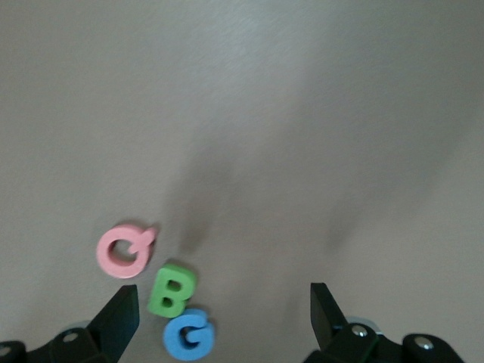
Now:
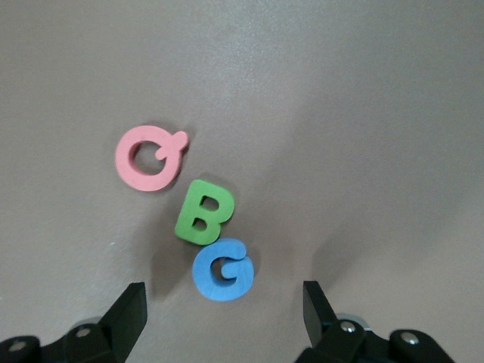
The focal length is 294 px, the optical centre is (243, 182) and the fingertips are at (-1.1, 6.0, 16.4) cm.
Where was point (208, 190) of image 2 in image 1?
[172, 276]
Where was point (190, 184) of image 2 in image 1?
[157, 272]
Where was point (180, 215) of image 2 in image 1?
[151, 296]
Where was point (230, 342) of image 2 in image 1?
out of view
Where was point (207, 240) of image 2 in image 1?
[174, 314]
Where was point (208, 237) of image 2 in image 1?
[175, 312]
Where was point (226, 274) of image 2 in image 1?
[191, 339]
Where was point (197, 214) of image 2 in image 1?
[164, 295]
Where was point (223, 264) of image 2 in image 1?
[188, 332]
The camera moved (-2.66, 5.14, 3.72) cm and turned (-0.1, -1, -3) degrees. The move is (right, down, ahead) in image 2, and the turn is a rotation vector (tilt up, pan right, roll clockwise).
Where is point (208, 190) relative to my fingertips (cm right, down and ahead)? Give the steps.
Match in image 1: (172, 276)
Lens distortion: small
Corrected for the turn = (172, 276) rotated by (0.1, 1, 3) degrees = (173, 271)
Disparity in y = 271 − 190 = 81 px
Pixels from centre = 271 − 182 = 89 px
Depth = (focal length × move down − pixels from centre × move ahead) ÷ disparity = (294 × 5.14 − 89 × 3.72) ÷ 81 = (1511.16 − 331.08) ÷ 81 = 1180.08 ÷ 81 = 14.6 cm
Right of the camera = (x − centre x) × depth ÷ focal length = (208 − 243) × 14.6 ÷ 294 = -1.7 cm
Down from the camera = (y − centre y) × depth ÷ focal length = (190 − 182) × 14.6 ÷ 294 = 0.4 cm
Offset = (right, down, depth) − fingertips = (-1.7, 0.4, 14.6) − (-1.1, 6.0, 16.4) = (-0.6, -5.6, -1.8) cm
Between the fingers? no
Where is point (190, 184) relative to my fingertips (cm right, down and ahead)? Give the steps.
Match in image 1: (157, 272)
Lens distortion: small
Corrected for the turn = (157, 272) rotated by (0.1, 1, 3) degrees = (158, 267)
Disparity in y = 267 − 184 = 83 px
Pixels from centre = 267 − 182 = 85 px
Depth = (focal length × move down − pixels from centre × move ahead) ÷ disparity = (294 × 5.14 − 85 × 3.72) ÷ 83 = (1511.16 − 316.2) ÷ 83 = 1194.96 ÷ 83 = 14.4 cm
Right of the camera = (x − centre x) × depth ÷ focal length = (190 − 243) × 14.4 ÷ 294 = -2.6 cm
Down from the camera = (y − centre y) × depth ÷ focal length = (184 − 182) × 14.4 ÷ 294 = 0.1 cm
Offset = (right, down, depth) − fingertips = (-2.6, 0.1, 14.4) − (-1.1, 6.0, 16.4) = (-1.5, -5.9, -2.0) cm
Between the fingers? no
